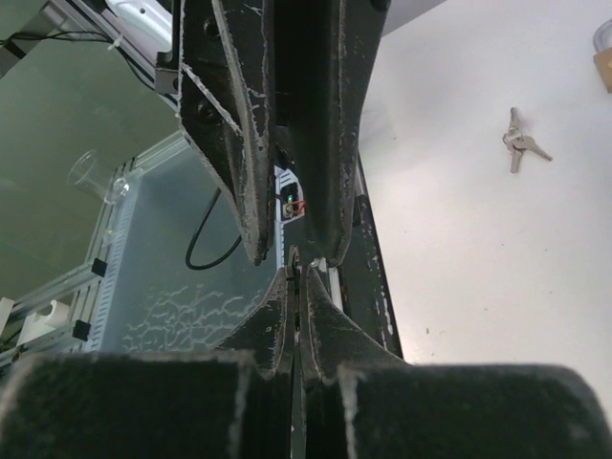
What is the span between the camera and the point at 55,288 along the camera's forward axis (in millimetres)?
767

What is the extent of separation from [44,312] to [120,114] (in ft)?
1.42

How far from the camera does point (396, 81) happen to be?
587 millimetres

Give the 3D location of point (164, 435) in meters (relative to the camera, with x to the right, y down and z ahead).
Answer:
(-0.010, 0.015, 0.030)

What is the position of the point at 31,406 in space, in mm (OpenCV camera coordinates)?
(-21, 14, 31)

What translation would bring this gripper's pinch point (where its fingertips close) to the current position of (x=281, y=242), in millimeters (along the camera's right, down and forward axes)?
(-29, 0, 387)

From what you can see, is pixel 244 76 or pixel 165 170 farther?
pixel 165 170

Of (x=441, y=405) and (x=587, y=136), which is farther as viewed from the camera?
(x=587, y=136)

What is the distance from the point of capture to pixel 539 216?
37.9cm

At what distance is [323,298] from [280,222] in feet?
1.47

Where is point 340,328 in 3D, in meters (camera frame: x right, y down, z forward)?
(0.008, 0.022, 0.091)

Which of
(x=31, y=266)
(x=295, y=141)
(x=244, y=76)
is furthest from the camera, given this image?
(x=31, y=266)

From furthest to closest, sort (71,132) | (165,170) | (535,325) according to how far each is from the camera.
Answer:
(71,132) > (165,170) > (535,325)

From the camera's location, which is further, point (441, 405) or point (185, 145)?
point (185, 145)

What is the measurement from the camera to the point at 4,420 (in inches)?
1.20

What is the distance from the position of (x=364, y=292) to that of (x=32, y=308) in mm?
707

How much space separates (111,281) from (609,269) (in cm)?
69.8

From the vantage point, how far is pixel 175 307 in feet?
1.92

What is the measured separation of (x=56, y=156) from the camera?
1.00 m

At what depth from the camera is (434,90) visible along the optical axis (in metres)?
0.54

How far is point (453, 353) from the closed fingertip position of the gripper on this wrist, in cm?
26.2

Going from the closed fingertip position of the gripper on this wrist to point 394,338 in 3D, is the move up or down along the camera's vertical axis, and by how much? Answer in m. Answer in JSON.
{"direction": "down", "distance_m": 0.087}

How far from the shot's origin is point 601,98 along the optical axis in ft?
1.33

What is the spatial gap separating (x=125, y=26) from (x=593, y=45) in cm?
62.8

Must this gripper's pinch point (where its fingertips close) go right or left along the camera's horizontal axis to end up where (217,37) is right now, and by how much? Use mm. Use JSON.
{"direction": "left", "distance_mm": 28}

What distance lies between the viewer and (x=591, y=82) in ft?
1.38

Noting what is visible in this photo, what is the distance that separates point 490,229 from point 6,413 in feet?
1.38
